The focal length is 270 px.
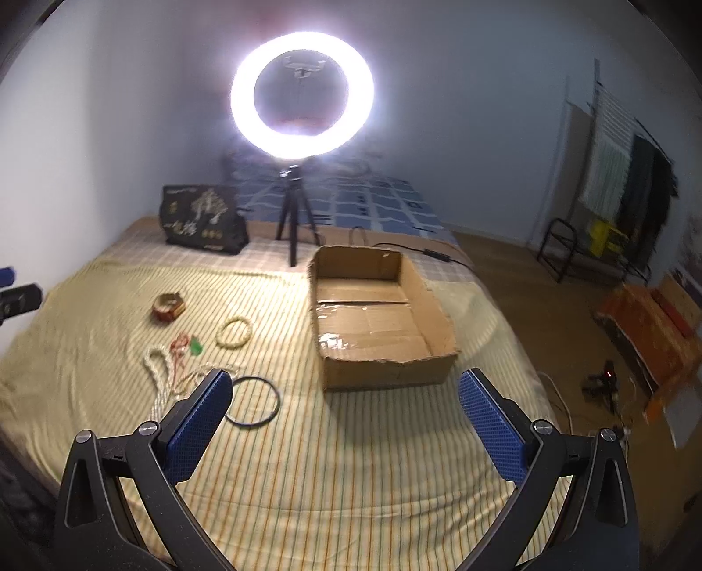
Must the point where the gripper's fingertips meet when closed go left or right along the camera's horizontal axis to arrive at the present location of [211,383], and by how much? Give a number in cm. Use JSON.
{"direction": "left", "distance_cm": 5.1}

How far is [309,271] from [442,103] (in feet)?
5.398

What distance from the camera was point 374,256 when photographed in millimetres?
495

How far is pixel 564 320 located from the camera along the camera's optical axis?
1068mm

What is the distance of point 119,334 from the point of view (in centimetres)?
31.4

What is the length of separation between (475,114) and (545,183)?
31.18 inches

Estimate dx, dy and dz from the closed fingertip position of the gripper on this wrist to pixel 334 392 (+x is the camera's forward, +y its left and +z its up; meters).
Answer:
(0.177, 0.013, -0.082)

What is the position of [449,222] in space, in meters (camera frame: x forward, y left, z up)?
(1.831, -0.759, 0.511)

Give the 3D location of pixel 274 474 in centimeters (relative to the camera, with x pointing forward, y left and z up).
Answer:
(21.5, 6.9, -17.9)

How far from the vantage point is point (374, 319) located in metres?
0.416

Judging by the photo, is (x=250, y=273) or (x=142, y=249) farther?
(x=142, y=249)

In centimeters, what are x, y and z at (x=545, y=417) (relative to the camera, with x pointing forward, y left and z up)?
(28.3, -29.3, -18.3)

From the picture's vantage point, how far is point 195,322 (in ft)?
1.212

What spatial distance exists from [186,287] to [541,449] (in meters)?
0.518

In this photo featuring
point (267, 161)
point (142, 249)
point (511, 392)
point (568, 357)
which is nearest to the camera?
point (511, 392)

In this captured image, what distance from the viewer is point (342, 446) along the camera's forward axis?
9.89 inches

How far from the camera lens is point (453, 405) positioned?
300 mm

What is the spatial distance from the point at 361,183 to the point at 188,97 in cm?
90.3

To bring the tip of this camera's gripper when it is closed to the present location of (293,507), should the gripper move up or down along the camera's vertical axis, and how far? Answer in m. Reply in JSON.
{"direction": "down", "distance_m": 0.164}

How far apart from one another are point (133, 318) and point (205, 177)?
3.036ft

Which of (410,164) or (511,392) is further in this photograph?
(410,164)

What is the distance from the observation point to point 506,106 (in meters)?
1.266

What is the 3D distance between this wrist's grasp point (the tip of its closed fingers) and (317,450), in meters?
0.173

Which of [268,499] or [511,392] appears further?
[511,392]

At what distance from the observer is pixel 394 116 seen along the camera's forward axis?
1424mm

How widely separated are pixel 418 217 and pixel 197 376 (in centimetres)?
90.8

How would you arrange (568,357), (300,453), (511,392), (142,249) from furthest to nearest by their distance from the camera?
1. (568,357)
2. (142,249)
3. (511,392)
4. (300,453)
